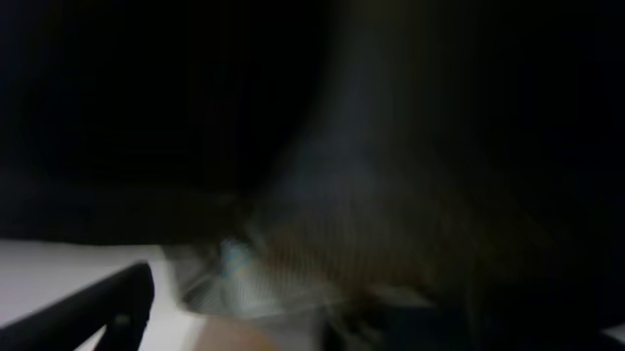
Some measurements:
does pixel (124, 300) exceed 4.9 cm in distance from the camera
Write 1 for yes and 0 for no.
1
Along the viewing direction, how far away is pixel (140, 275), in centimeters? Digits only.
9.2
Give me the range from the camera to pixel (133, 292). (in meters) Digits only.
0.086
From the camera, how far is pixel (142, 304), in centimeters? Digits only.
9.2
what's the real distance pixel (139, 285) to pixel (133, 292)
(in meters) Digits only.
0.004
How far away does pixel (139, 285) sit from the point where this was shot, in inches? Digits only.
3.5
